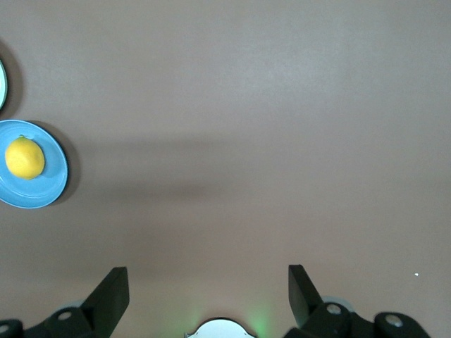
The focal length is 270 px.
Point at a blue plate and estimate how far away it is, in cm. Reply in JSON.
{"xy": [53, 184], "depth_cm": 60.9}
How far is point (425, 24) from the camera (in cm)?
51.8
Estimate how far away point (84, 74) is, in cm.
56.0
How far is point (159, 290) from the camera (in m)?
0.68
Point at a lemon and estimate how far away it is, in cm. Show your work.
Location: (25, 157)
Endpoints: (13, 140), (35, 176)
Apparent size = sqrt((35 - 13)**2 + (176 - 140)**2) = 42 px
Actual size ~ 8.3 cm
Depth = focal length * actual size / apparent size = 270 * 8.3 / 42 = 53.4 cm
